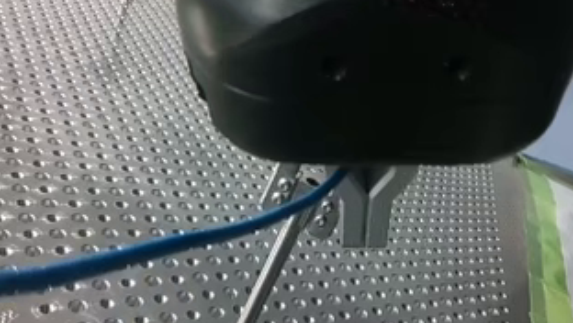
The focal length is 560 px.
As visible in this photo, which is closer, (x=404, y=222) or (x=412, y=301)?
(x=412, y=301)

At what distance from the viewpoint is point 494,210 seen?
59.5 cm

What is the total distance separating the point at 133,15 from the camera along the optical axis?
0.692 meters

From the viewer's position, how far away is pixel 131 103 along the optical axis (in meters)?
0.497

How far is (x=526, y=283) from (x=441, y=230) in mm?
87

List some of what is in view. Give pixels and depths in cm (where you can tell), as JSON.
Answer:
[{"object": "blue cable", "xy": [138, 252]}, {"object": "thin upright metal post", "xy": [261, 290], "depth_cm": 24.5}]

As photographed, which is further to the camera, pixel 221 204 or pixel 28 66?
pixel 28 66

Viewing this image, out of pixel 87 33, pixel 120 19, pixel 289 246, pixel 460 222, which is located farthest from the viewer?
pixel 120 19

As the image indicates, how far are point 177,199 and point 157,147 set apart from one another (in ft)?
0.225

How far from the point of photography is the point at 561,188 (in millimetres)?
765

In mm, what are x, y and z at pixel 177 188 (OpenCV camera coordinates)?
(-78, 19, 408)

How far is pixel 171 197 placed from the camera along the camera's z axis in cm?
39.5

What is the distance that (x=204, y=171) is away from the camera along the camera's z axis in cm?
44.3

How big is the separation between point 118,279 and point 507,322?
287 mm

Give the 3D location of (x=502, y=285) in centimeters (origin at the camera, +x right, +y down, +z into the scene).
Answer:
(18.3, 10.5, 45.8)

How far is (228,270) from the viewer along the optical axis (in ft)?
1.140

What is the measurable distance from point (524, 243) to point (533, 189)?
0.183 metres

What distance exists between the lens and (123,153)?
42.4 centimetres
